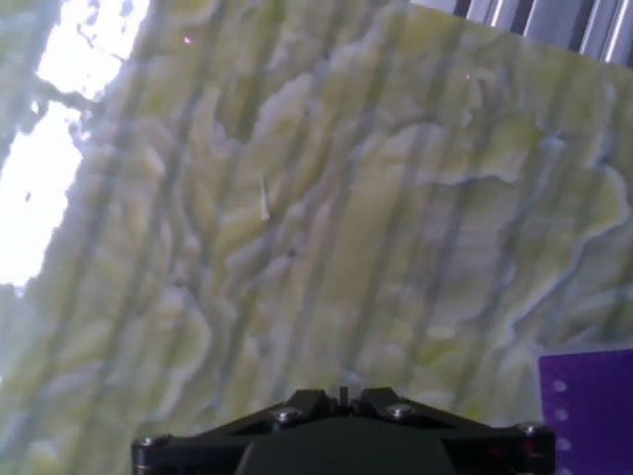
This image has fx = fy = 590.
Prompt: Looking at this photo, what's the depth of the spot at (538, 339)?
Response: 397 millimeters

Prompt: Looking at this photo, what's the depth of the spot at (404, 348)?
Response: 408 millimeters

Prompt: Looking at this photo, what's the depth of the spot at (44, 387)?
Response: 436 millimeters

